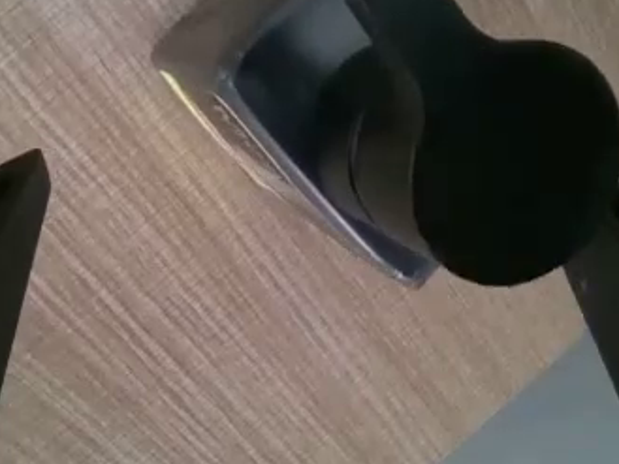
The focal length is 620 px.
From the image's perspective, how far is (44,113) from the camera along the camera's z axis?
0.543ft

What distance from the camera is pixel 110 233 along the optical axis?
0.183 metres

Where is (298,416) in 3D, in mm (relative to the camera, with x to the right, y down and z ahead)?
(-5, 67, 230)

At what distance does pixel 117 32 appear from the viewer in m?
0.168

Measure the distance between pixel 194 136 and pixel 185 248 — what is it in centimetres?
3.6

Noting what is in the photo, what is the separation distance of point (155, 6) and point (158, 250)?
0.074 meters

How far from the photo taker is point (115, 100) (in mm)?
173

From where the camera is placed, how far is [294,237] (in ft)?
0.691

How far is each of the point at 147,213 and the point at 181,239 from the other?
1.4cm

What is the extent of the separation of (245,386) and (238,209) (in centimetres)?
6.4

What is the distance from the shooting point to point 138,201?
0.603 feet

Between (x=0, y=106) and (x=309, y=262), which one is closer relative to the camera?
(x=0, y=106)

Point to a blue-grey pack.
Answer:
(266,145)

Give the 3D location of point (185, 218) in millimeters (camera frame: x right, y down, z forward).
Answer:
(-39, -4, 191)

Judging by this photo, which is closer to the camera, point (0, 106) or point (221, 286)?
point (0, 106)

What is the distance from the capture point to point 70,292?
184mm

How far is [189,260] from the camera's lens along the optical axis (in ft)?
0.639
